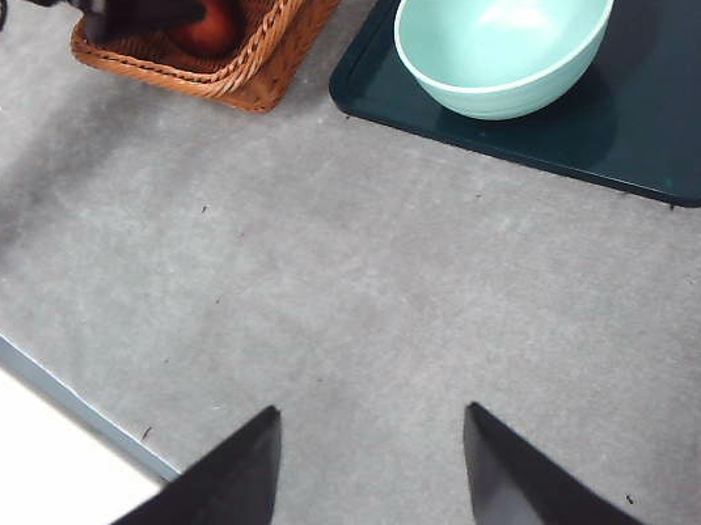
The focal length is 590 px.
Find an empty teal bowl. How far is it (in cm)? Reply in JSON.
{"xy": [503, 37], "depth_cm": 38.3}
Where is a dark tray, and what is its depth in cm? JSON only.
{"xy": [687, 115], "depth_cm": 32.3}
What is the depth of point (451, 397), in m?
0.310
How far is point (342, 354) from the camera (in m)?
0.341
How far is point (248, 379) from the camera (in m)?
0.356
